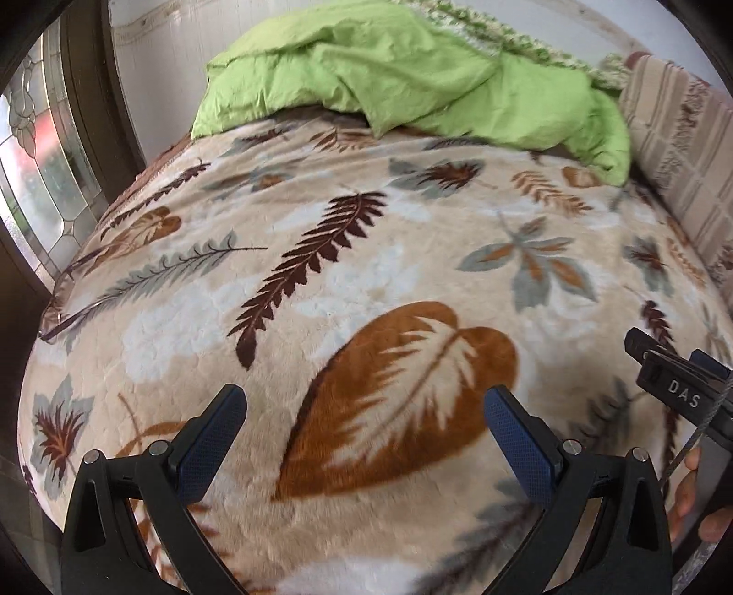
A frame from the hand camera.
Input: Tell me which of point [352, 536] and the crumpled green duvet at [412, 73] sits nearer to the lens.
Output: That would be point [352, 536].
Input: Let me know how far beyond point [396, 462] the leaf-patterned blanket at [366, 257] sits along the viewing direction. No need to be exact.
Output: 11 centimetres more distance.
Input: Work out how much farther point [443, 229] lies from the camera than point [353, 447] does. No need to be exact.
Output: Point [443, 229] is farther by 13 centimetres.
